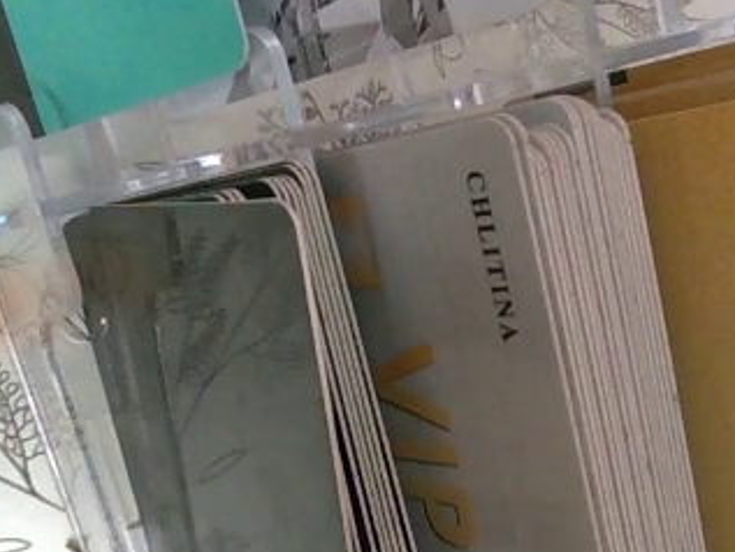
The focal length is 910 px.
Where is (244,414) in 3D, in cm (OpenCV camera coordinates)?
(-1.4, 1.5, 10.0)

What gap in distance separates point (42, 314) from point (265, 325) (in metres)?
0.06

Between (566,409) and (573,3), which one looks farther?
(573,3)

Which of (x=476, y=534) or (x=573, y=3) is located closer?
(x=476, y=534)

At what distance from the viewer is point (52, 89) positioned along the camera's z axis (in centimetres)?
11.8

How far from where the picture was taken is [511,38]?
3.87 inches

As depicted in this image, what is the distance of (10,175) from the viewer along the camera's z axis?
0.445 feet

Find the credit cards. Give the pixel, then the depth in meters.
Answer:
(527, 418), 0.095 meters

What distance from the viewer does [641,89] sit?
0.326ft

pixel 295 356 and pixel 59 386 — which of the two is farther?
pixel 59 386

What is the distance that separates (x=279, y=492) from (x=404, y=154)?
39 millimetres

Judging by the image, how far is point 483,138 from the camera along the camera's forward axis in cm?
8.9

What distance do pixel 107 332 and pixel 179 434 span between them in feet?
0.07

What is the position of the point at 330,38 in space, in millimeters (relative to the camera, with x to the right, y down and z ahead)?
(-4, -28, 109)

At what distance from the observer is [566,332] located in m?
0.09

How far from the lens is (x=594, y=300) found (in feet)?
0.30

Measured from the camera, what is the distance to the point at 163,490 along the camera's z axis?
0.12 meters

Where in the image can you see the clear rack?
(10, 161)
